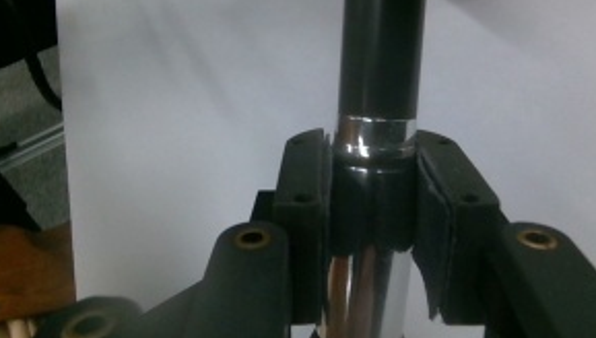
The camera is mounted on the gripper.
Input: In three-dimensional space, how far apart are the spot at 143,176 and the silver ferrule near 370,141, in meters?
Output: That's roughly 0.206 meters.
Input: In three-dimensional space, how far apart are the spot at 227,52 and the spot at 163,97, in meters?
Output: That's roughly 0.053 meters.
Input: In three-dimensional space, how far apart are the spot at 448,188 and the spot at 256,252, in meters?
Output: That's roughly 0.034 meters.
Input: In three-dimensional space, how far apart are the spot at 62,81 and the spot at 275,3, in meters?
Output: That's roughly 0.165 meters.
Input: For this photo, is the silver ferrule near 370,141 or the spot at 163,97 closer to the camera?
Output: The silver ferrule near 370,141 is nearer the lens.
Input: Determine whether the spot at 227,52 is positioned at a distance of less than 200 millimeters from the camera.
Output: No.
